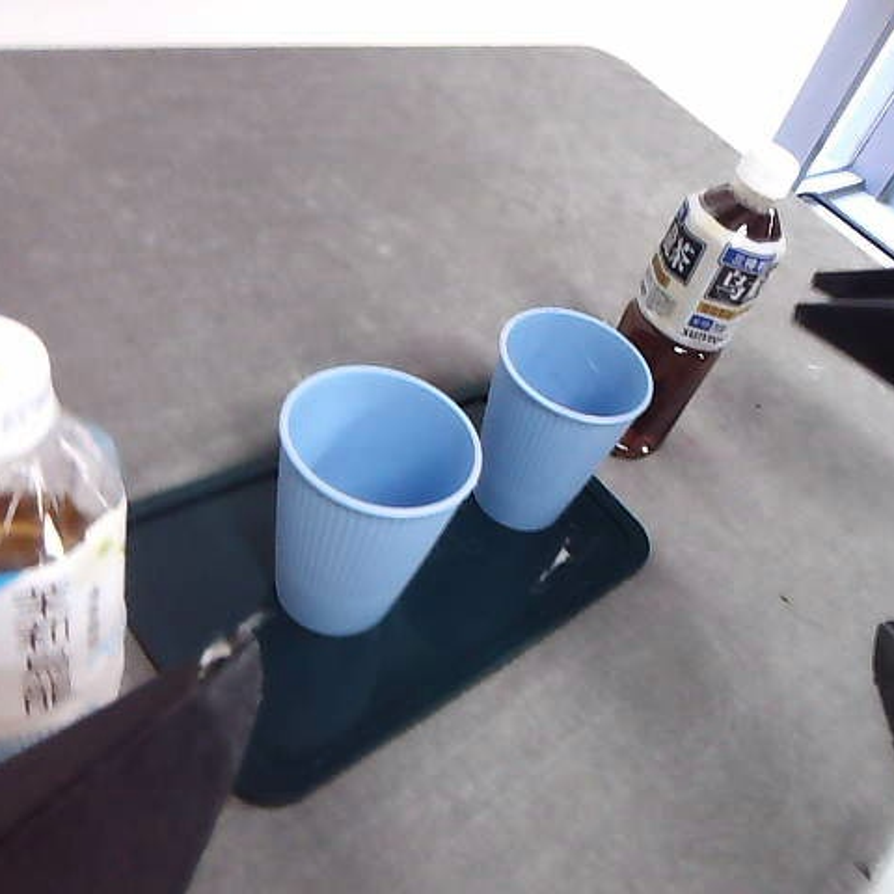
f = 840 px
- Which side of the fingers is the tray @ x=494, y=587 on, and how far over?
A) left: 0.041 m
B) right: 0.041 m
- A)
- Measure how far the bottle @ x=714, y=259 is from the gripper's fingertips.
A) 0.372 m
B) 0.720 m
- A)
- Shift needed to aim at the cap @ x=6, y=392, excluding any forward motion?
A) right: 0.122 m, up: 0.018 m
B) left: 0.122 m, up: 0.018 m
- B)
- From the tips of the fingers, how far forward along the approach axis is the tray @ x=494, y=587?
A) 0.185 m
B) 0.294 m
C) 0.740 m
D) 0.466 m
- B)
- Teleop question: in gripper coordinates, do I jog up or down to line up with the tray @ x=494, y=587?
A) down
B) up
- A)
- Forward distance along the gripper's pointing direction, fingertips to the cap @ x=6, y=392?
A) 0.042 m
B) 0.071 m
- B)
